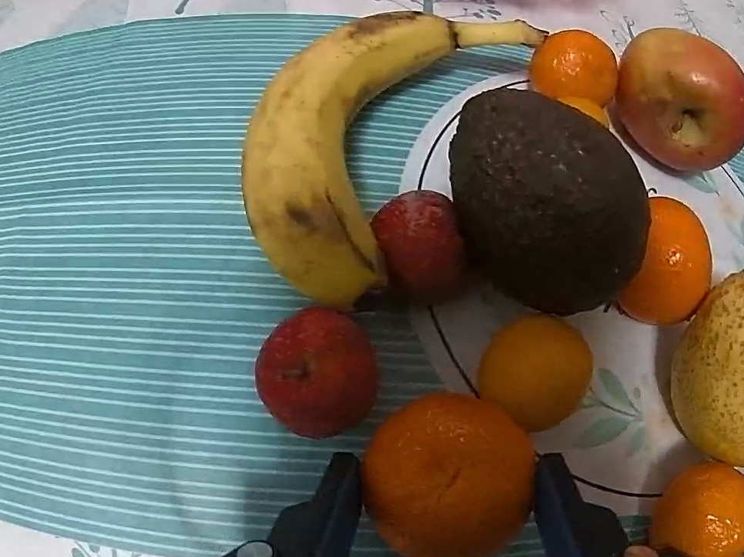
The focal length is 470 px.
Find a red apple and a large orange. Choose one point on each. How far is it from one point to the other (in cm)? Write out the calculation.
Red apple: at (685, 96), depth ~ 15.0 cm
Large orange: at (449, 475), depth ~ 10.4 cm
Difference across the image ~ 16.1 cm
Depth difference = 15.0 - 10.4 = 4.6 cm
Total distance = sqrt(difference across the image**2 + depth difference**2) = sqrt(16.1**2 + 4.6**2) = 16.7 cm
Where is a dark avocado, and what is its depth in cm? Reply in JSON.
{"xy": [547, 203], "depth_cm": 11.4}
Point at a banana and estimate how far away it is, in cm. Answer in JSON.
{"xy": [320, 151], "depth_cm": 12.5}
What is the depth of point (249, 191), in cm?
12.4
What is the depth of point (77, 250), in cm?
12.9
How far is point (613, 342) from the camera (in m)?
0.17
